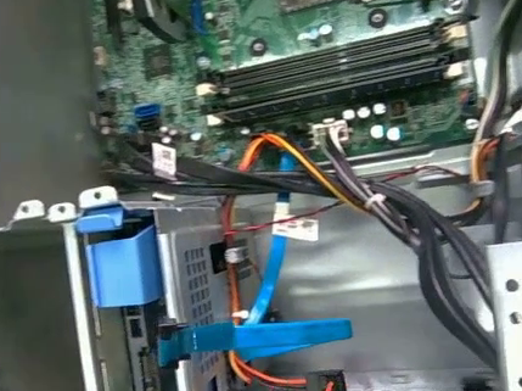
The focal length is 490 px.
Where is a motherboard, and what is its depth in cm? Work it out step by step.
Position in the image: (236, 34)
Edge pixels: (96, 46), (469, 46)
Apparent size = 469 − 96 = 373 px
Actual size ≈ 24.4 cm
Distance = focal length × actual size ÷ apparent size = 490 × 24.4 ÷ 373 = 32.1 cm
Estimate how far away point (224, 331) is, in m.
0.153
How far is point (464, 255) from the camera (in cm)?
21.0
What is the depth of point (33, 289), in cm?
25.9
